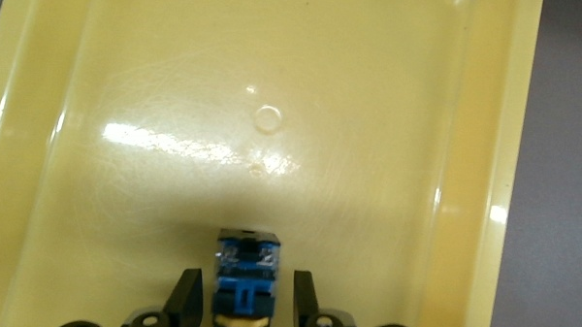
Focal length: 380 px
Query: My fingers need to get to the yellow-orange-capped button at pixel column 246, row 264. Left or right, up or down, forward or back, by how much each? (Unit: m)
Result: 0.00 left, 0.01 up and 0.01 forward
